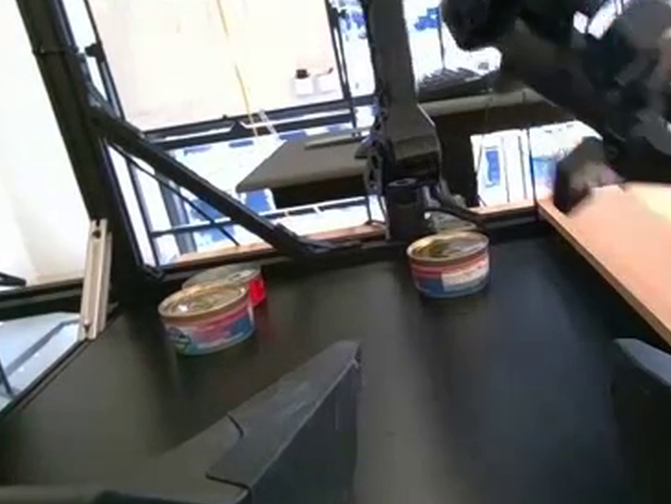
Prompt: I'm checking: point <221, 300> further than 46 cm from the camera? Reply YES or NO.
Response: YES

